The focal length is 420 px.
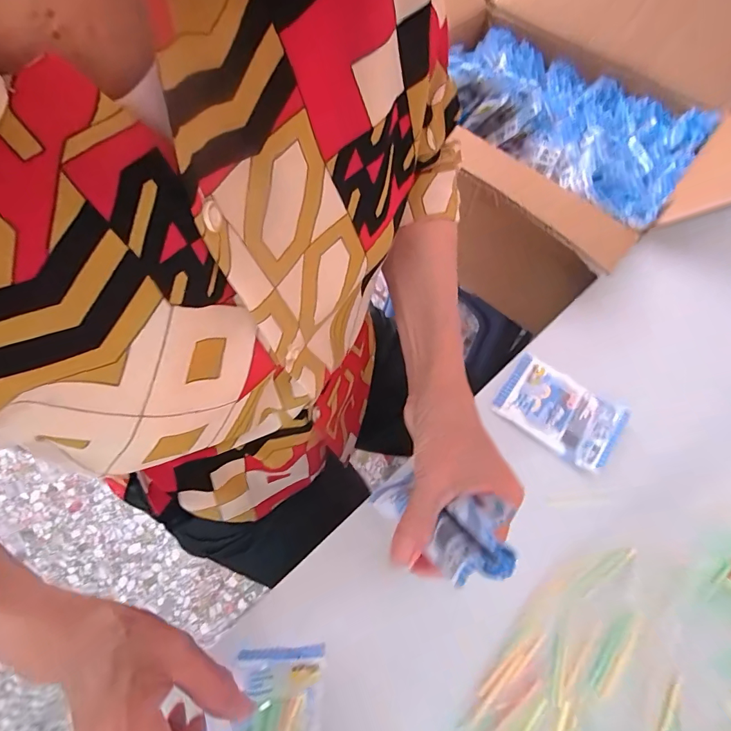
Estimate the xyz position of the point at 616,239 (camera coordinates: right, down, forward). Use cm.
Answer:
(27.6, -13.8, 45.8)

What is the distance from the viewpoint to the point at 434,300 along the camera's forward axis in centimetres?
30.1

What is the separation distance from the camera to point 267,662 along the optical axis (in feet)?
0.98

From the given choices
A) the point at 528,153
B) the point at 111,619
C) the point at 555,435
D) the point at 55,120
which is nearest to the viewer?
the point at 55,120

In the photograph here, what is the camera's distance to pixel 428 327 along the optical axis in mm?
298

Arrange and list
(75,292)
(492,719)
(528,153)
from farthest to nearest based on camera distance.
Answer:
1. (528,153)
2. (492,719)
3. (75,292)

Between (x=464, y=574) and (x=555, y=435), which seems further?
(x=555, y=435)

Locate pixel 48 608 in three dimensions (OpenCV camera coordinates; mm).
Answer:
(-194, 149, 255)

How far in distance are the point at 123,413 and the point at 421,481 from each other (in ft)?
0.56

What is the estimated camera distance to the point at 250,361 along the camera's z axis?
0.24 m

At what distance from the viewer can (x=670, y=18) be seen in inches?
22.76

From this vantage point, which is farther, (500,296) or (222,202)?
(500,296)

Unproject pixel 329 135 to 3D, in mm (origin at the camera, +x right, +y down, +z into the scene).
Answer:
(-18, -117, 212)

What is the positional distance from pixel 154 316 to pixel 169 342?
0.59 inches

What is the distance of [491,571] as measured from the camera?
22.1cm

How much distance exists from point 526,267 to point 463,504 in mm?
409

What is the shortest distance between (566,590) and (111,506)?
1.05 metres

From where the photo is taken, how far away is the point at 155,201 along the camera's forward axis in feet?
0.56

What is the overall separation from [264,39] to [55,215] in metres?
0.11

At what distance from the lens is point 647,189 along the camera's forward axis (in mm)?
496

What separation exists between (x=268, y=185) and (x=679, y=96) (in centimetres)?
68.3

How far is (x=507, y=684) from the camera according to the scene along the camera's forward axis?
0.996 ft

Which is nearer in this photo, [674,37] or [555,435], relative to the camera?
[555,435]
